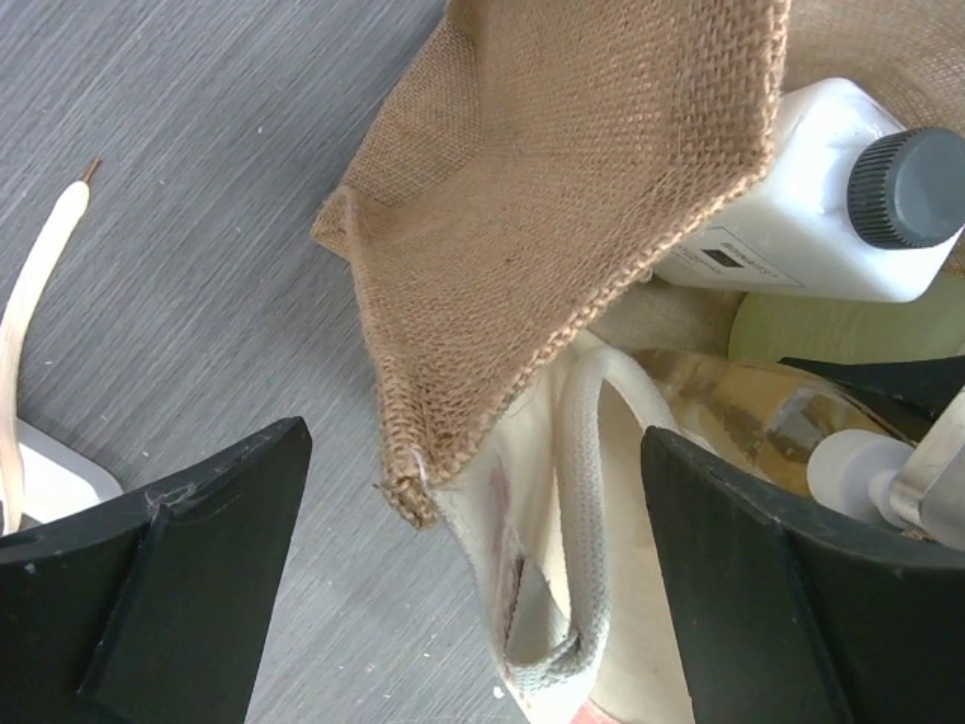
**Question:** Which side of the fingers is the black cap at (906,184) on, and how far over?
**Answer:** 125 millimeters right

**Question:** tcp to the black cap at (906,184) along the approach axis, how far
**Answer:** 66 millimeters

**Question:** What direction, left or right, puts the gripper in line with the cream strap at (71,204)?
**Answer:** left

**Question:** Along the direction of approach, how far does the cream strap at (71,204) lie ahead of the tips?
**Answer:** 152 millimeters

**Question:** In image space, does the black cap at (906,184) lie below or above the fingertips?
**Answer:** above

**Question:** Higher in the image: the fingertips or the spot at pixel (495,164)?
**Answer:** the spot at pixel (495,164)

